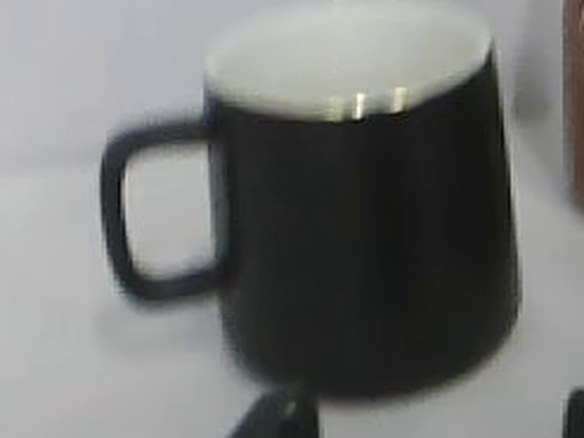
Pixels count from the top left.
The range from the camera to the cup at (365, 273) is 29.8 centimetres.
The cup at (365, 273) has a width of 11.0 centimetres.
